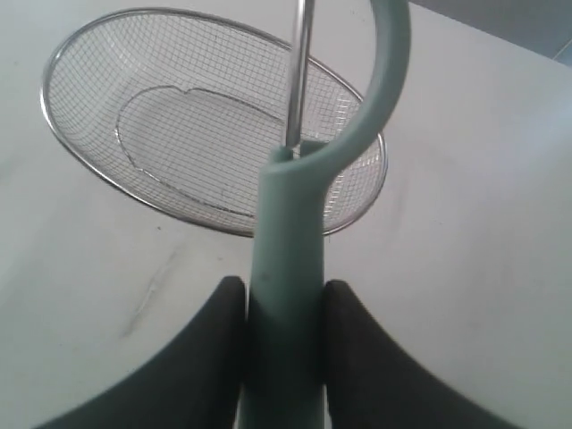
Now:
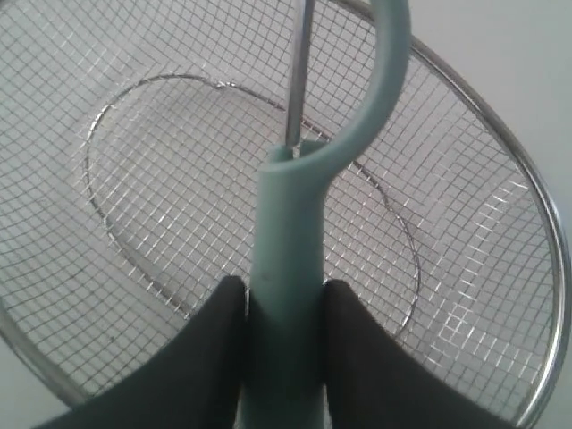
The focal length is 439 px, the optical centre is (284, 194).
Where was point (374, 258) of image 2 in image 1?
hidden
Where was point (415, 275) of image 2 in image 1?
hidden
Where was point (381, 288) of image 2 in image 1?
hidden
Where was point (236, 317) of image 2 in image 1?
on the gripper
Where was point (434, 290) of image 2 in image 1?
hidden
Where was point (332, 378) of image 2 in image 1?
on the gripper
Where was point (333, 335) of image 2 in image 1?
on the gripper
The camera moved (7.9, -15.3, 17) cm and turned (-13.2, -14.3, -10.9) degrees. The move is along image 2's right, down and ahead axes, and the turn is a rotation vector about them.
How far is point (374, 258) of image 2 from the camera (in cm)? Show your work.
Match in image 1: hidden, so can't triangulate
Depth ~ 23.9 cm
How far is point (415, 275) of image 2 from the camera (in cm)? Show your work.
Match in image 1: hidden, so can't triangulate
Depth ~ 23.4 cm
